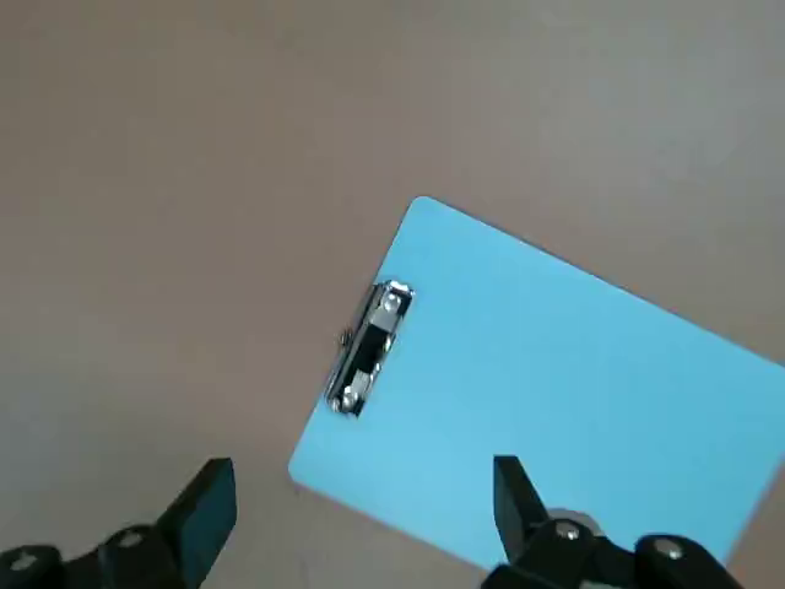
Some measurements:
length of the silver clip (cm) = 10
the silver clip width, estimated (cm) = 3
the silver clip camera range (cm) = 33
